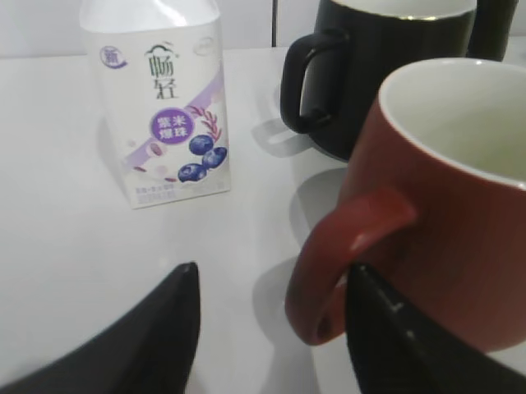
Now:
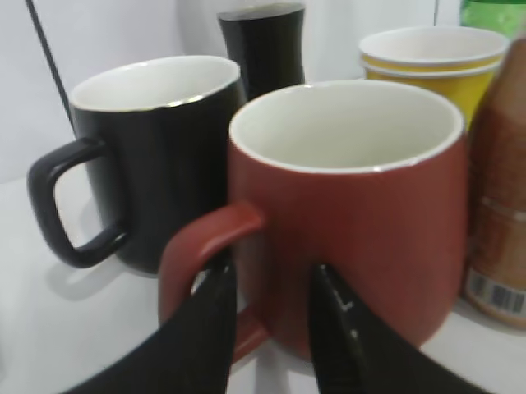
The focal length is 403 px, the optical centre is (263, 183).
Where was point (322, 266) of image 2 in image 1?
on the gripper
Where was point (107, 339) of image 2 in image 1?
[300, 189]
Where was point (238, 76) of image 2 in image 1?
[474, 7]
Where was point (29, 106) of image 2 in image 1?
out of view
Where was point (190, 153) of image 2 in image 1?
hidden
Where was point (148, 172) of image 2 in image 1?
[371, 73]
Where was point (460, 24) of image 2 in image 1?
out of view
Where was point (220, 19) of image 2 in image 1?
out of view
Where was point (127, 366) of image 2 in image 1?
on the gripper
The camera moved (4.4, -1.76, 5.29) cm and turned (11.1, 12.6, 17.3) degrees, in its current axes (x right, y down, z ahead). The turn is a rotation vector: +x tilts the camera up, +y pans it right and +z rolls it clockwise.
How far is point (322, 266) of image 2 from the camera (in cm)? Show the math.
Same point in image 1: it moves with the camera, so can't triangulate
Depth ≈ 11.3 cm
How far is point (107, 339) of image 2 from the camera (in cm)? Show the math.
Same point in image 1: (300, 189)
Lens distortion: small
Without the rotation = (300, 189) rotated by (-11.1, -12.6, -17.3) degrees = (224, 269)
Disparity in x = 224 − 107 = 117 px
Pixels from centre = 224 − 263 = -39 px
Depth = (focal length × move right − pixels from centre × move ahead) ÷ disparity = (403 × 4.4 − (-39) × 5.29) ÷ 117 = (1773.2 − (-206.31)) ÷ 117 = 1979.51 ÷ 117 = 16.9 cm
